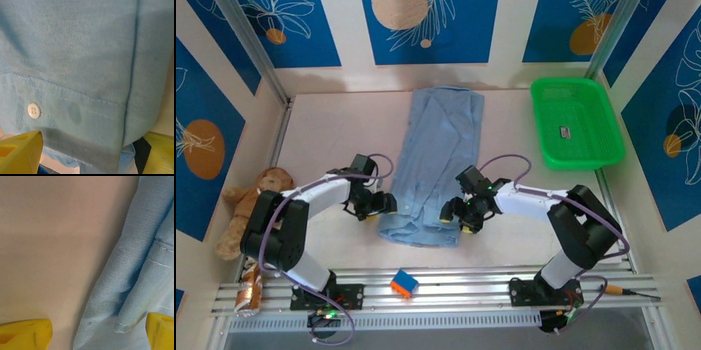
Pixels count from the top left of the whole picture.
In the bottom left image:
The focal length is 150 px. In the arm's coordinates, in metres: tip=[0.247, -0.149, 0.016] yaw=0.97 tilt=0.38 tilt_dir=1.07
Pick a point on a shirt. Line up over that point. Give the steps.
Shirt: at (161, 232)
Going straight down, the gripper lands at: (96, 320)
Offset right in the image ≈ 0.025 m
Offset up in the image ≈ 0.056 m
Image right, in the arm's axes = (cos(yaw), sin(yaw)) = (cos(0.97), sin(0.97)) = (0.565, 0.825)
Image up, in the arm's axes = (-sin(yaw), cos(yaw)) = (-0.825, 0.565)
Move = offset right × image right + offset up × image up = 0.025 × (0.565, 0.825) + 0.056 × (-0.825, 0.565) = (-0.032, 0.052) m
Target = tip + move = (0.247, -0.149) + (-0.032, 0.052) = (0.215, -0.097) m
Length of the move = √((-0.032)² + 0.052²) = 0.061 m
Lined up already (within 0.02 m)? 0.061 ≥ 0.02, so no
